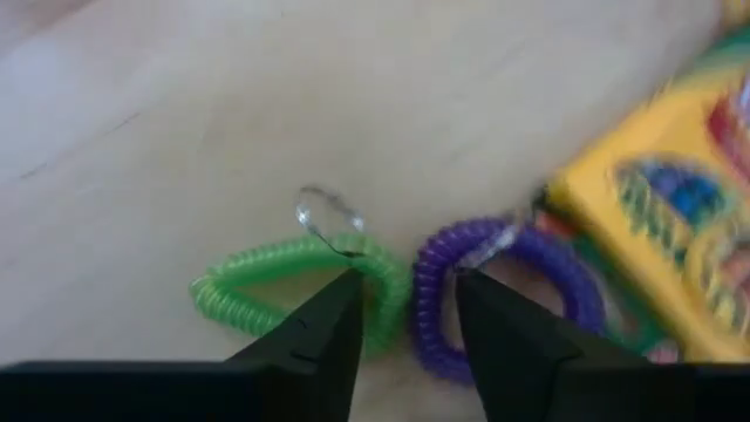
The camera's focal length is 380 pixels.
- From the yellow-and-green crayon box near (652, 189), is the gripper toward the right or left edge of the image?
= left
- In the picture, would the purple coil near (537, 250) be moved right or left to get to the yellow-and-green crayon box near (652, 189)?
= right
